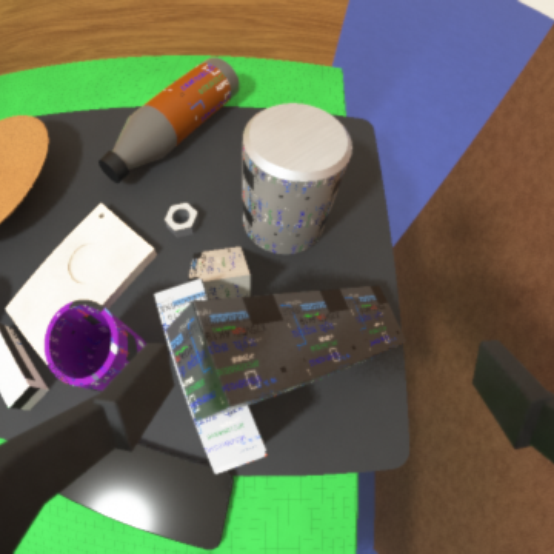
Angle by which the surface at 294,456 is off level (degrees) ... 0
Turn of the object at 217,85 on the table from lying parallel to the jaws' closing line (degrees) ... 60
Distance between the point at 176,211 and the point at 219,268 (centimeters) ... 8.8
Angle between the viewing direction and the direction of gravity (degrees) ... 23
